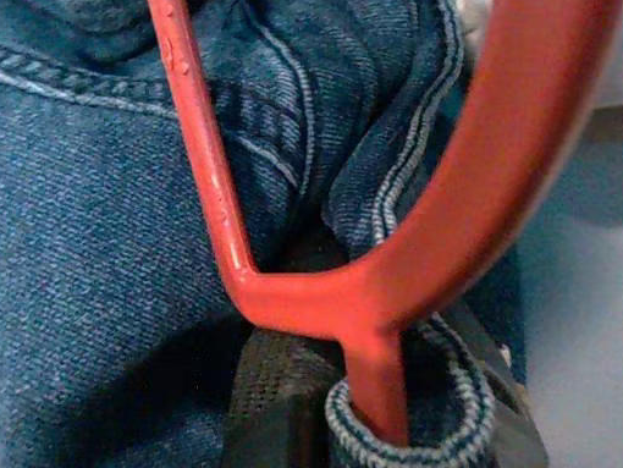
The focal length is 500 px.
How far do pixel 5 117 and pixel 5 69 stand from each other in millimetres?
10

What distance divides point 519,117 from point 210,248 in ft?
0.158

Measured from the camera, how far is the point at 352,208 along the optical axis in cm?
8.1

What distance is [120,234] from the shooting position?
0.246 ft

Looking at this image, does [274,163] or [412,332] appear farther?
[274,163]

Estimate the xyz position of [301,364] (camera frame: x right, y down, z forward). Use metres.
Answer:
(-0.001, 0.017, 0.064)

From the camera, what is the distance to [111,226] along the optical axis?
7.5 cm

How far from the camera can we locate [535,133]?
4.9cm

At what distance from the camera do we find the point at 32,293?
0.075 metres

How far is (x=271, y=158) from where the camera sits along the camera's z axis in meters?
0.084

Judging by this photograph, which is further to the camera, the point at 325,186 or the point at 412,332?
the point at 325,186

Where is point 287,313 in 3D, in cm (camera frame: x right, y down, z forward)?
(-0.3, 1.0, 6.6)

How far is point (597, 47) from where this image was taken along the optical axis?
4.1 cm

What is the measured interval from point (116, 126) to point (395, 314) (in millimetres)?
54

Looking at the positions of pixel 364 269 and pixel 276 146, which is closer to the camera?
pixel 364 269

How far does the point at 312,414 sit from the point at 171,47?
0.189ft

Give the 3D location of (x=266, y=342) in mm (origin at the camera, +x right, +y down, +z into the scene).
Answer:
(-6, 15, 68)

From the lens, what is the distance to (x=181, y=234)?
0.247 ft

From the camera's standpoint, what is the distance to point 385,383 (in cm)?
5.7

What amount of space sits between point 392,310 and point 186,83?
0.046 m

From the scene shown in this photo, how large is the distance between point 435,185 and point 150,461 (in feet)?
0.220
